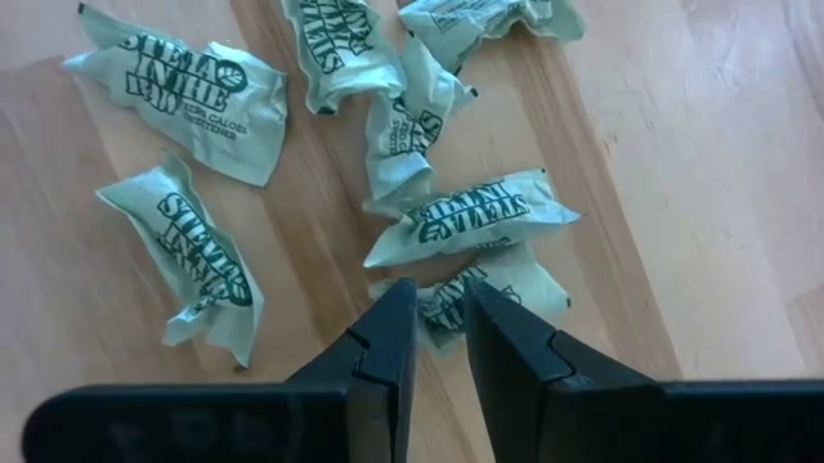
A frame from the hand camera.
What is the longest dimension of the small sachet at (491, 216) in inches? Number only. 2.1
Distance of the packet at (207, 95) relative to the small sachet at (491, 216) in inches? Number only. 3.1
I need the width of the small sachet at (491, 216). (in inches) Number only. 0.6
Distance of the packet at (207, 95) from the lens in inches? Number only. 4.1
